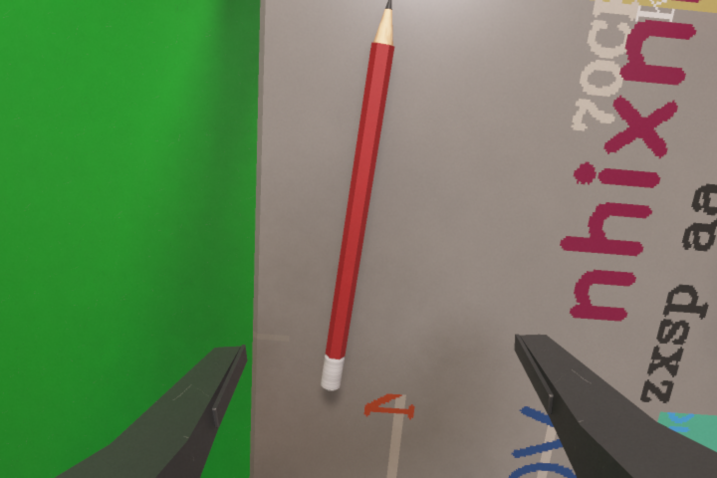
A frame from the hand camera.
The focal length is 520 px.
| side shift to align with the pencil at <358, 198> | Left: 6mm |
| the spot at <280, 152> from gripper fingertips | 78mm |
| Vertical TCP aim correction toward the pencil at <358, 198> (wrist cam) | Up |
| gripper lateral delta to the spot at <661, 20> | Right: 90mm |
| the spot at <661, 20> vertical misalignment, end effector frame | Up: 81mm |
